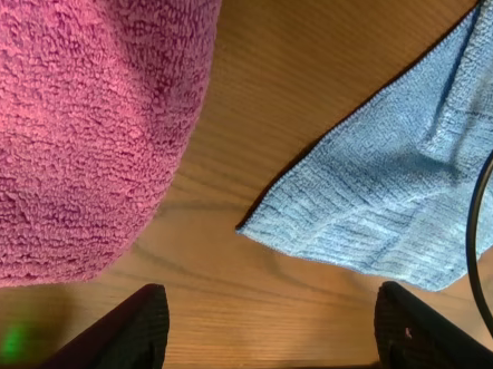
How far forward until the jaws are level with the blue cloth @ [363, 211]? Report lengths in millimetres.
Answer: 176
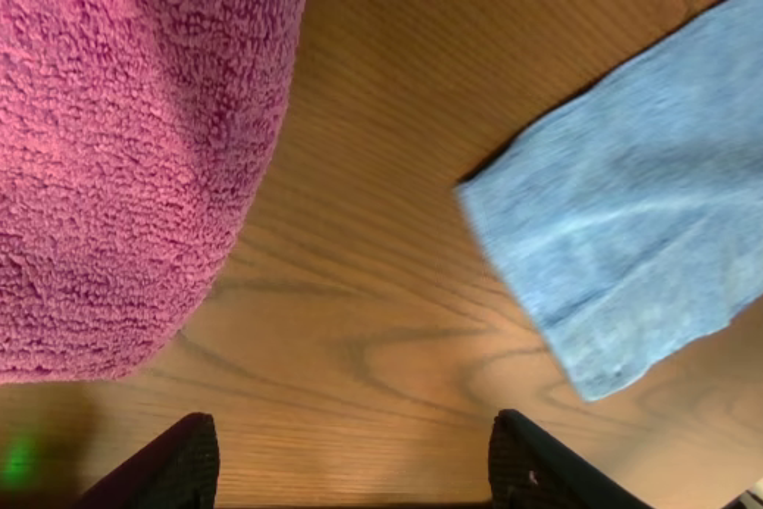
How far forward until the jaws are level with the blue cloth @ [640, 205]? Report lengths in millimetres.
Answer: 201
